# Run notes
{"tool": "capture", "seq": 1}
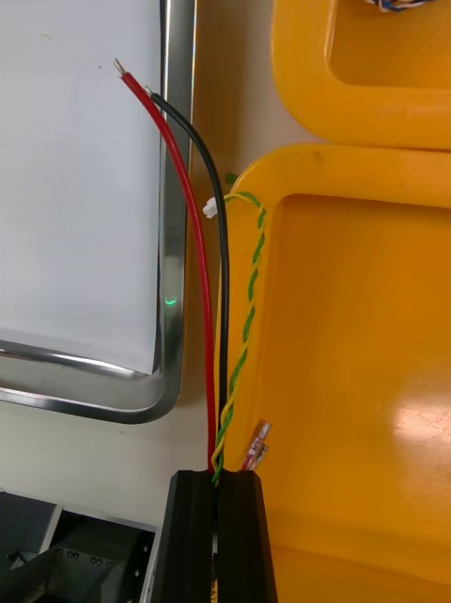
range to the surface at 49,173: 196 mm
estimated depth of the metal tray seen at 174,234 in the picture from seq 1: 180 mm
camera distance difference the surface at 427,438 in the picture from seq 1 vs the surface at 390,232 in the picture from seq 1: 43 mm
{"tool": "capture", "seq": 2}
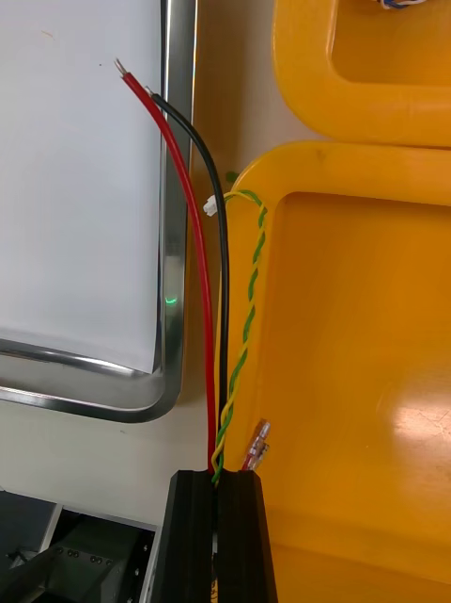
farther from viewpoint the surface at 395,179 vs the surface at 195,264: the surface at 195,264
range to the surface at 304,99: 105 mm
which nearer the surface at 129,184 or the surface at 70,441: the surface at 129,184
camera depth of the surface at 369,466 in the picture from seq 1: 238 mm
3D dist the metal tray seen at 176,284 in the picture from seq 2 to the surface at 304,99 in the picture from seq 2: 105 mm
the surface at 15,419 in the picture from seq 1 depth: 286 mm
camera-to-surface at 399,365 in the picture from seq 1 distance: 206 mm
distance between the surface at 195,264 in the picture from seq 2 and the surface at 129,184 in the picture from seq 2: 54 mm
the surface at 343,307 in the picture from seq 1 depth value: 199 mm
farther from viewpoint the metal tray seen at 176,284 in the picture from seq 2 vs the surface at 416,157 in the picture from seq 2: the metal tray seen at 176,284 in the picture from seq 2
